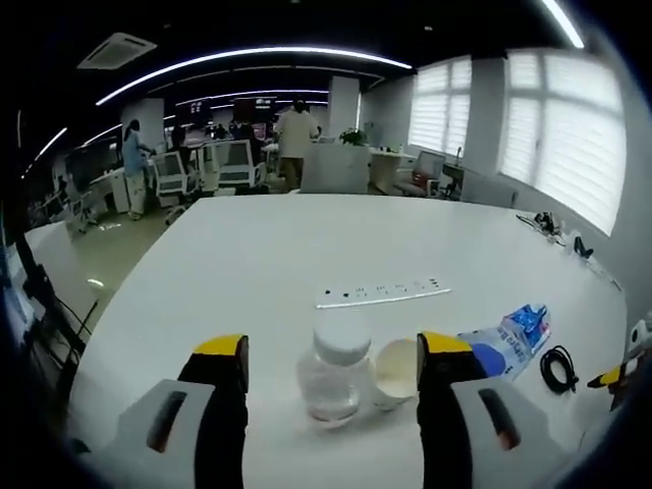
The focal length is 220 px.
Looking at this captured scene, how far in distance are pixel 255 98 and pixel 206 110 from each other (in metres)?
0.755

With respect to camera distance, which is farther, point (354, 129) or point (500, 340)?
point (354, 129)

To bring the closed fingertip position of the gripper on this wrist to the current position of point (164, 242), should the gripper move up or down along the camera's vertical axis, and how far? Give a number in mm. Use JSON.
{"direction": "up", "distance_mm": 47}

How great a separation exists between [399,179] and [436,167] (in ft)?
1.836

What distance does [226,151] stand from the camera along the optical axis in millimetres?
2100

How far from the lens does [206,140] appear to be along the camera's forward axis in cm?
250.5

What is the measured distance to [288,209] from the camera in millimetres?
712

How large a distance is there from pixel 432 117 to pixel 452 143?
77.8 centimetres

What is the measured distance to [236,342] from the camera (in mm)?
91

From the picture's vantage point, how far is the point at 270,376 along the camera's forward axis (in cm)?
22.6

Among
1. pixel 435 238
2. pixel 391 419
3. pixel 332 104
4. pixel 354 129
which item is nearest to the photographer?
pixel 391 419

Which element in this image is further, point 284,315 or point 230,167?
point 230,167

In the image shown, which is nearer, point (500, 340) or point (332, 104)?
point (500, 340)

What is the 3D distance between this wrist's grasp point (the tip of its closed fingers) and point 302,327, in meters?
0.201

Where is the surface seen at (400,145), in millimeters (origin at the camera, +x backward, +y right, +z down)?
(-3383, 1200, -1698)

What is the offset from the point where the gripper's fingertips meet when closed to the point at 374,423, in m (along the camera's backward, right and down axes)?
(-0.054, 0.051, 0.159)

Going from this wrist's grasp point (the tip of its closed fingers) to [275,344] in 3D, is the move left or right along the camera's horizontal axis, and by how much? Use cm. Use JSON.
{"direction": "left", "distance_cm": 7.8}

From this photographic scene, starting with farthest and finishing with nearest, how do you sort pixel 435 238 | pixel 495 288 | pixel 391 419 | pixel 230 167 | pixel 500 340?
pixel 230 167, pixel 435 238, pixel 495 288, pixel 500 340, pixel 391 419

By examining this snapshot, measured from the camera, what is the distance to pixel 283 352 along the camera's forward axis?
261 millimetres

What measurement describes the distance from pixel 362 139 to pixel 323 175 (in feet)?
7.470

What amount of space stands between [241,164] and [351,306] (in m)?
2.320

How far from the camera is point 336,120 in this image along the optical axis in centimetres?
495.7

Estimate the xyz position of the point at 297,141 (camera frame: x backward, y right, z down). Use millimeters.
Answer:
(-2252, -398, -1151)

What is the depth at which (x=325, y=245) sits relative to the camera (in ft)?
1.713

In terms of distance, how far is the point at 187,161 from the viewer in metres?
2.137

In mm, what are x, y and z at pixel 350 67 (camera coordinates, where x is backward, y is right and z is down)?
(-3882, 436, -4157)

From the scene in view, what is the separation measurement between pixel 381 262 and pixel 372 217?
0.256 meters
